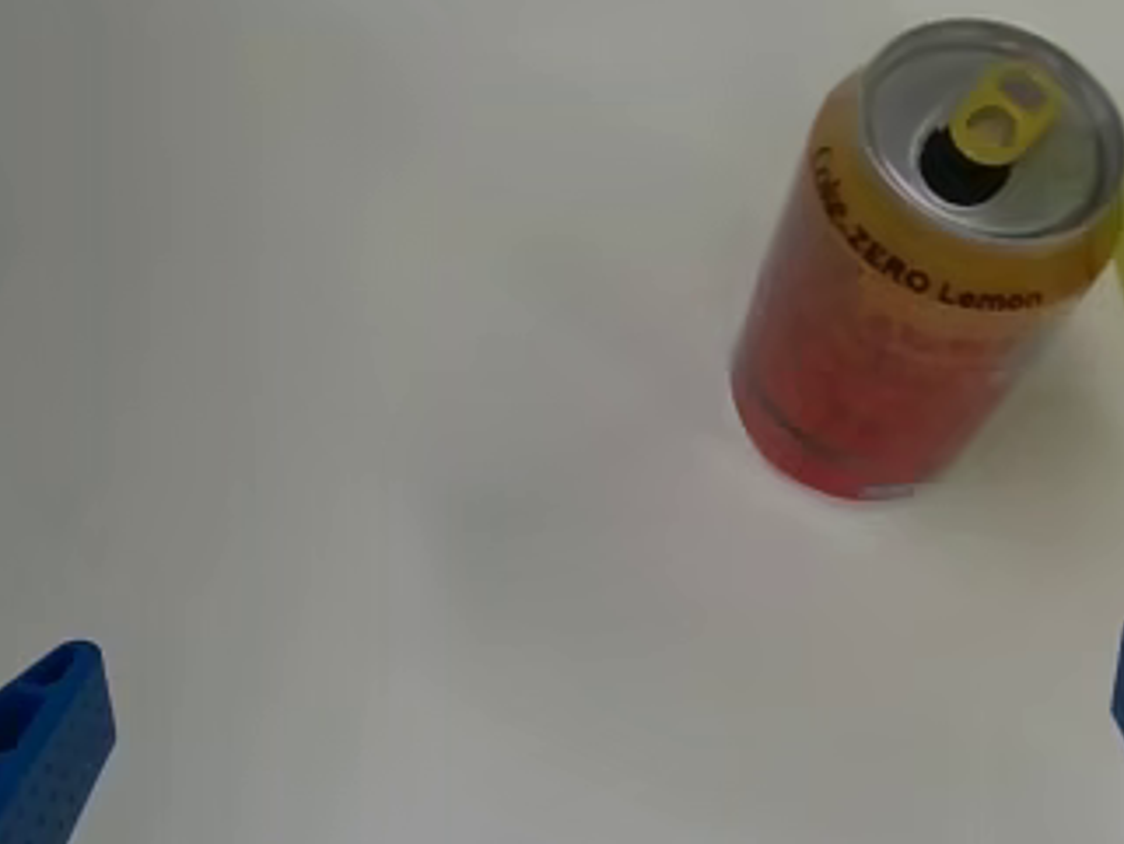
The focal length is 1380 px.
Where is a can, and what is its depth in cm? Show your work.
Pixel: (947, 208)
Edge pixels: (786, 211), (1062, 311)
Size in the image = √((1062 − 786)² + (311 − 211)²) = 294 px
Physical size ≈ 6.0 cm
Distance from the camera = focal length × physical size / size in the image = 1380 × 6.0 / 294 = 28.2 cm
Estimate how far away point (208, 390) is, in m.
0.352
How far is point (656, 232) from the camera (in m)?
0.395
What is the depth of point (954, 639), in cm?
33.8
